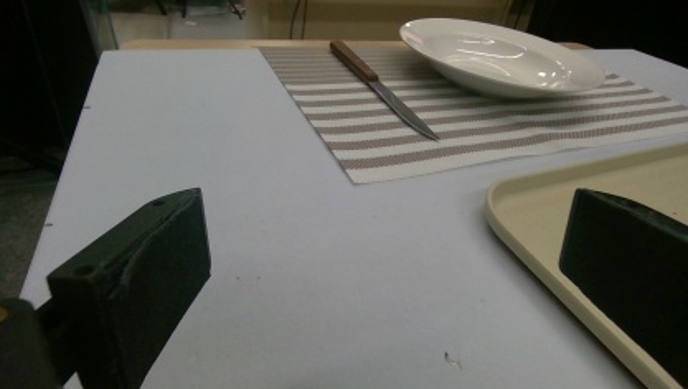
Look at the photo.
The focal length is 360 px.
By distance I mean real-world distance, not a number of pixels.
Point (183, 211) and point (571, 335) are 16.7cm apart.
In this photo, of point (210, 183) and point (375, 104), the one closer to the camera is point (210, 183).
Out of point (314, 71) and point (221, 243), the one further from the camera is point (314, 71).
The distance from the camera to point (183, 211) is 7.8cm.
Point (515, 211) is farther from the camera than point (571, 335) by 5.9cm.
